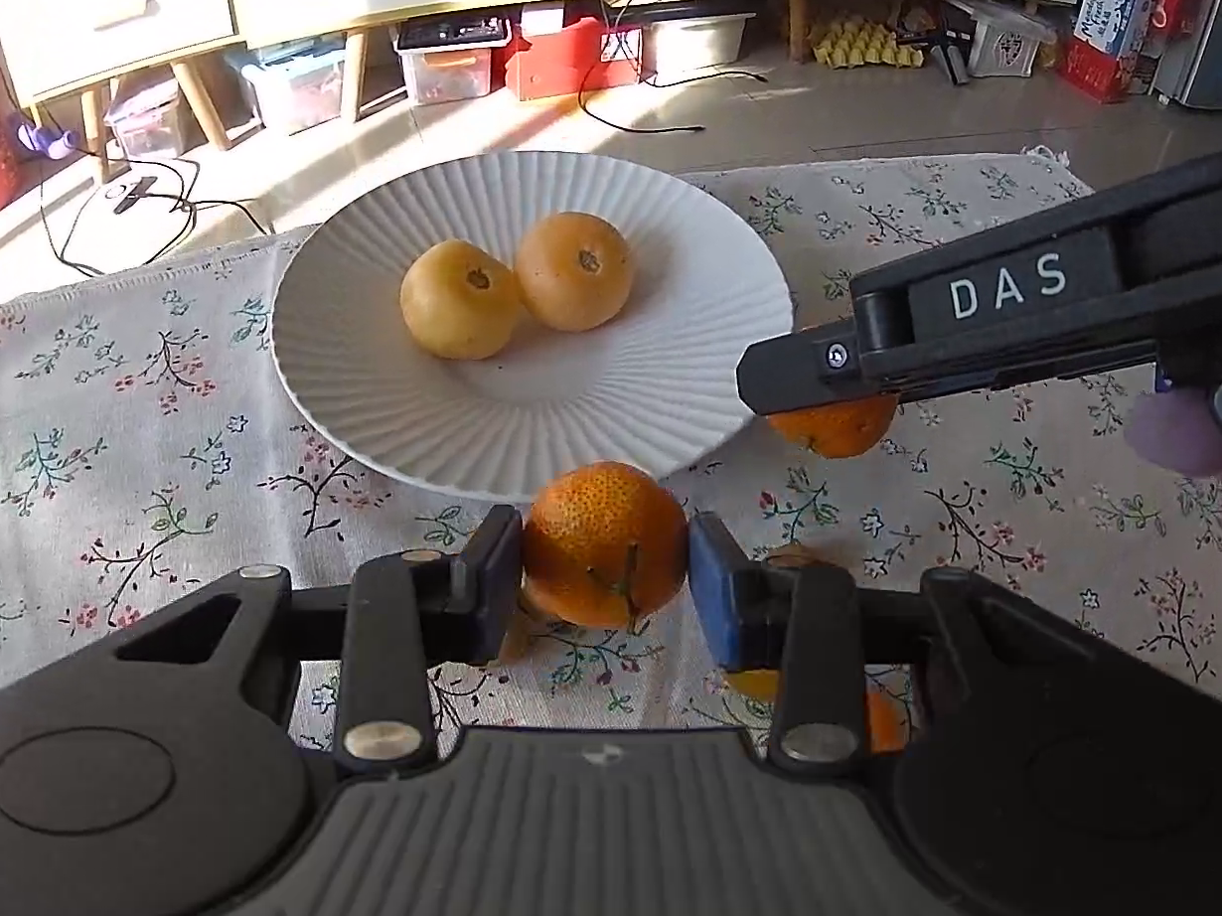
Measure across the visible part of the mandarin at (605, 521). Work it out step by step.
Real size ≈ 3.2 cm
Endpoints: (603, 627), (607, 462)
Size in pixels = √((607 − 603)² + (627 − 462)²) = 165 px
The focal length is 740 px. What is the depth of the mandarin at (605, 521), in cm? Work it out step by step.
Distance = focal length × real size ÷ size in pixels = 740 × 3.2 ÷ 165 = 14.4 cm
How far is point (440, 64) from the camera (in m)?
1.12
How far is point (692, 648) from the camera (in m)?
0.22
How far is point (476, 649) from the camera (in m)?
0.10
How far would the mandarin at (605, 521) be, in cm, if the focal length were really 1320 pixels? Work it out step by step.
Distance = focal length × real size ÷ size in pixels = 1320 × 3.2 ÷ 165 = 25.6 cm
